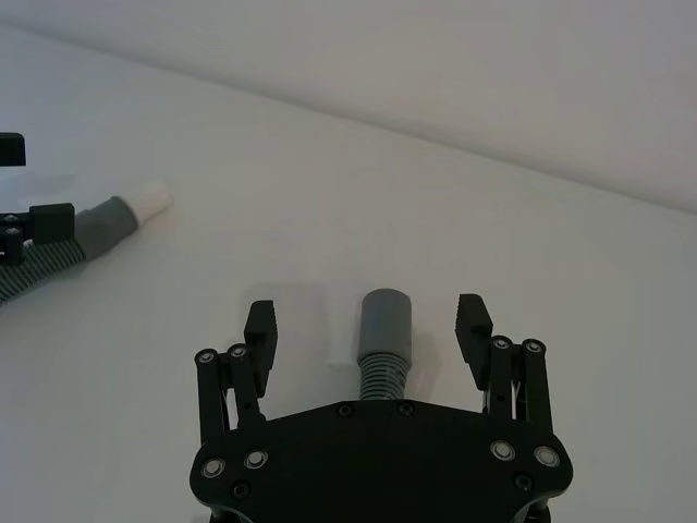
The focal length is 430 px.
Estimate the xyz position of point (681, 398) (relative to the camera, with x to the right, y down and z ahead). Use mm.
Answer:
(188, 78, 241)

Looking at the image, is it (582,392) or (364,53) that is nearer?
(582,392)

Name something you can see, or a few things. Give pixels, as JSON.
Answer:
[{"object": "smooth grey collar", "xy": [386, 315]}, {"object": "short ribbed band", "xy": [383, 375]}]

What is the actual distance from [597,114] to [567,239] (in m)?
0.11

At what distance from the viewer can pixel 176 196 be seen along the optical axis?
330 millimetres

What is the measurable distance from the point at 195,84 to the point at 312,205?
0.22 metres

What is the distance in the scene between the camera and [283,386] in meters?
0.24

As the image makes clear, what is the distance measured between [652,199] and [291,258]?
32.5 centimetres

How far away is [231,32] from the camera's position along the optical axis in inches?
17.04

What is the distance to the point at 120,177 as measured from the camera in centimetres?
34.3

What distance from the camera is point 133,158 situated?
0.36 metres

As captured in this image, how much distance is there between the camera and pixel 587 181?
1.283ft

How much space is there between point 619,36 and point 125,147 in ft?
1.30

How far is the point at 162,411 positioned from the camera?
8.79 inches

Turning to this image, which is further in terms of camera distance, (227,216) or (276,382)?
(227,216)

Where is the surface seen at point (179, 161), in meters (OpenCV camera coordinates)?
(-0.144, -0.084, 0.359)

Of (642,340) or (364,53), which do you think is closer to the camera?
(642,340)

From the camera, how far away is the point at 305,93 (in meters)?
0.45
